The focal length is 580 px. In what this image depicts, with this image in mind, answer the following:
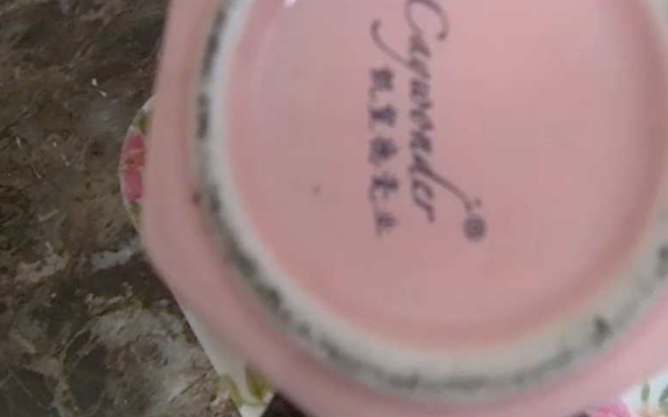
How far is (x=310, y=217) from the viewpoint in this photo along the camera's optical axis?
56 millimetres

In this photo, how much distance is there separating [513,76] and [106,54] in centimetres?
15.3

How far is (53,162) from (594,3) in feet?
0.553

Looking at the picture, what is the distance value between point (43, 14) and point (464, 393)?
173 mm

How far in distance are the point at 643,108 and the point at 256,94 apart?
3.6 cm

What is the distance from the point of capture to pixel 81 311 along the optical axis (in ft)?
0.603

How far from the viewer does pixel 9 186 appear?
0.606 feet

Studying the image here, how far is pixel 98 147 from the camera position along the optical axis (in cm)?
18.0

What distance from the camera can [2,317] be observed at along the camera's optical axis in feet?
0.616

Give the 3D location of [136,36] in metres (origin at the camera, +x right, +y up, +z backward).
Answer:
(-0.057, 0.049, -0.175)

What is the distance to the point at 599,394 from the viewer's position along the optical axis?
54mm

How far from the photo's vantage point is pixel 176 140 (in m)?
0.057

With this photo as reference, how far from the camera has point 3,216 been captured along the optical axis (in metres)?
0.185

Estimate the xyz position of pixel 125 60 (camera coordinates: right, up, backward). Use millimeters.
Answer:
(-60, 42, -177)

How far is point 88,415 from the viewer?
0.186 meters

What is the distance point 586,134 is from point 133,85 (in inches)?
5.99

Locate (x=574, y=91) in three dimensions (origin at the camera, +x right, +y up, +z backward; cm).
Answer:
(2.3, 1.0, -5.1)
